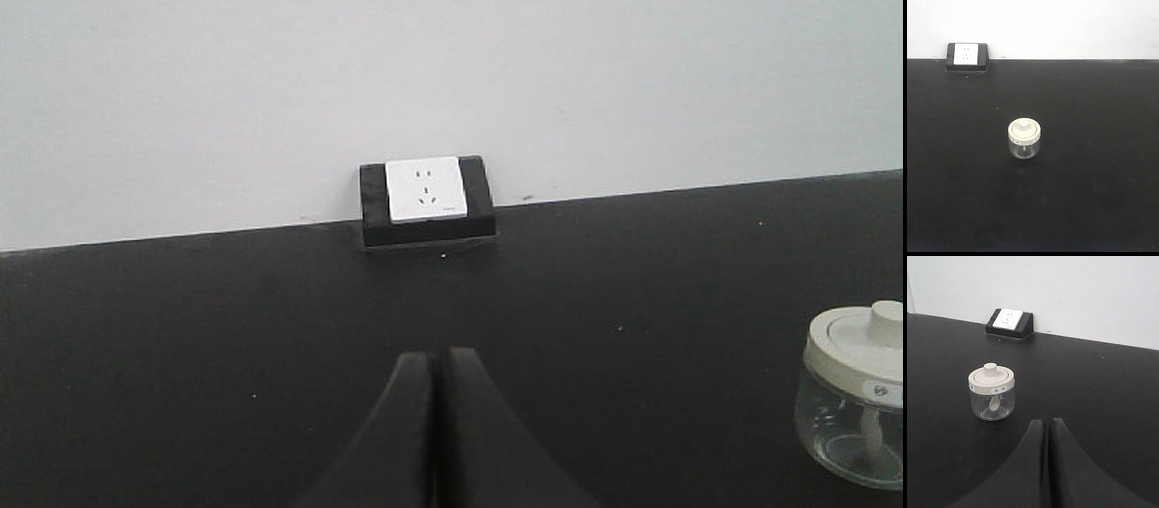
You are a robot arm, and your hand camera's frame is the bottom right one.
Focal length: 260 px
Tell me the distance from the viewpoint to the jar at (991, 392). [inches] Estimated at 17.2 in.
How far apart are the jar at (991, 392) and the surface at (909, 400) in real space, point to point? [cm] It's about 21.1 cm.
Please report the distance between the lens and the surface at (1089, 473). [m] It's roughly 0.075 m from the lens.
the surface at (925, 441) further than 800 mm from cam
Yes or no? no
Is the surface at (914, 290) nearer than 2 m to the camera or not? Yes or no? yes
